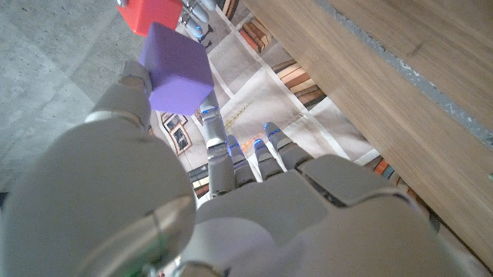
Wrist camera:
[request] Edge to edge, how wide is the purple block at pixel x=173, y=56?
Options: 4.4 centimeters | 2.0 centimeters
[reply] 4.4 centimeters
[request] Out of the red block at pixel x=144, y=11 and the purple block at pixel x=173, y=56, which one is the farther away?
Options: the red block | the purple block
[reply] the red block
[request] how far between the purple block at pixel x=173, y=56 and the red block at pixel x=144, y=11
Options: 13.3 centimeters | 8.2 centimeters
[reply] 8.2 centimeters
